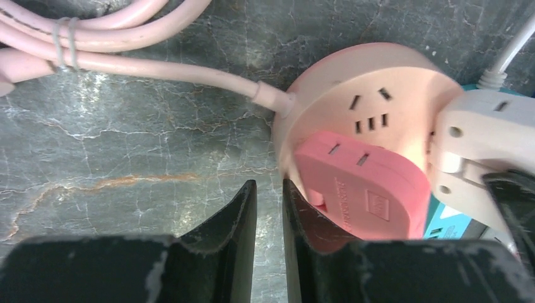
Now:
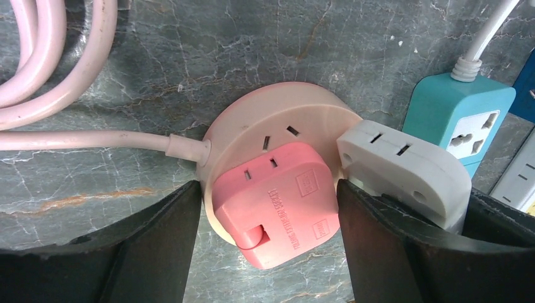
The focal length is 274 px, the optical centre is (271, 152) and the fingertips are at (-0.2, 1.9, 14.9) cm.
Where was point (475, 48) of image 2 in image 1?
[501, 62]
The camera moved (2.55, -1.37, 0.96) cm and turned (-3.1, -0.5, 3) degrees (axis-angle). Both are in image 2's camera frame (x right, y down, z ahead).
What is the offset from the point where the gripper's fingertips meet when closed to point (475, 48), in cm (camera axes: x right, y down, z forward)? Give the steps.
Same point in image 1: (501, 62)
Lens distortion: small
Without the rotation = (501, 62) rotated by (3.1, 0.5, -3) degrees = (504, 32)
Parallax in x = 504 - 475 = 29 px
Pixels from centre = 504 - 271 = 233 px
Depth = (focal length · move right - pixels from centre · move ahead) / parallax = (274 · 2.55 - 233 · 0.96) / 29 = (698.7 - 223.68) / 29 = 475.02 / 29 = 16.4 cm
Right of the camera ≈ 12.4 cm
Down from the camera ≈ -6.3 cm
From the fingertips = (right, down, depth) - fingertips = (12.4, -6.3, 16.4) - (-0.2, 1.9, 14.9) = (12.6, -8.2, 1.5) cm
Between the fingers? no
